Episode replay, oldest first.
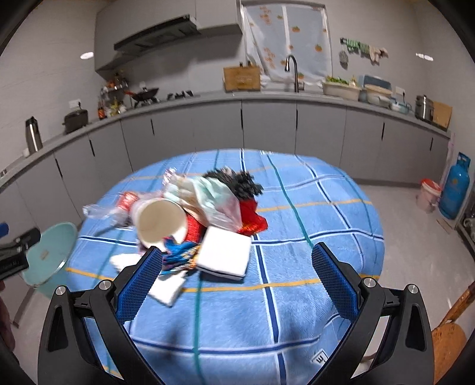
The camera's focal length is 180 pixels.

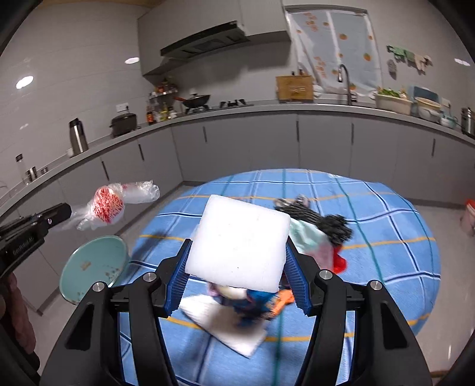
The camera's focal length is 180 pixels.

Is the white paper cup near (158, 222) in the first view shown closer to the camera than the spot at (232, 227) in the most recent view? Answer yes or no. no
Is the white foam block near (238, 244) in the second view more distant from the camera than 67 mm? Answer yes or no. yes
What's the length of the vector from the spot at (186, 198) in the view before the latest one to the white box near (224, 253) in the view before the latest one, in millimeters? 108 mm
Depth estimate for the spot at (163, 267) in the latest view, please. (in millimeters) 83 mm
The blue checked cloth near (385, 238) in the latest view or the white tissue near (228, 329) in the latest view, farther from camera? the blue checked cloth
